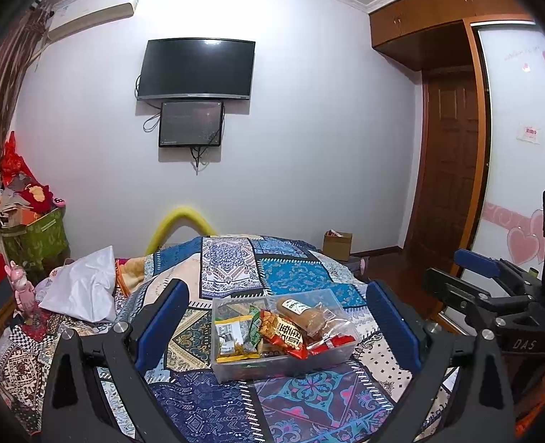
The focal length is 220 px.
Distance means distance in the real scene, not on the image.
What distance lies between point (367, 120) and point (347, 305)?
1.618 meters

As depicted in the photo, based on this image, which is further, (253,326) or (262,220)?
(262,220)

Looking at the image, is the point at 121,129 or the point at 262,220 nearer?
the point at 121,129

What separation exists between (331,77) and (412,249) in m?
1.814

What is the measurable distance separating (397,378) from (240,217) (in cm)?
136.2

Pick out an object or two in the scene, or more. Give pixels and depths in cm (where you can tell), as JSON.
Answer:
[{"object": "patterned bedspread", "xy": [296, 277], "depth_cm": 63.5}, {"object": "yellow-edged pack", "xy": [235, 336], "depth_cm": 29.9}, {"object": "white pillow", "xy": [85, 288]}, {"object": "wooden door", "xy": [450, 159], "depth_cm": 142.3}, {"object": "brown cake bar", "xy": [303, 311], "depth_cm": 33.5}, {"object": "TV", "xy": [197, 70], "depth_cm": 104.9}]

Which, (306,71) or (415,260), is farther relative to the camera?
(415,260)

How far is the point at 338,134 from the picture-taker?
1541mm

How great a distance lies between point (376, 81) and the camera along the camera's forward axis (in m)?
1.481

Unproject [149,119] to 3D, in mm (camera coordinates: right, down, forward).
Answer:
(-780, -637, 1128)

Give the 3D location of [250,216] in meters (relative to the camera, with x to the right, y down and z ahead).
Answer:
(-0.152, -0.038, 1.542)

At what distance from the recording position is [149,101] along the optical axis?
42.69 inches

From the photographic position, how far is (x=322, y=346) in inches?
12.15

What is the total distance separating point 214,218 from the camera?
57.76 inches

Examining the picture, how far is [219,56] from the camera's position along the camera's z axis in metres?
1.053

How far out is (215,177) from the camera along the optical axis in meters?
1.383

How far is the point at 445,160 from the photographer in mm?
1476

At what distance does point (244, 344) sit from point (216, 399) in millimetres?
117
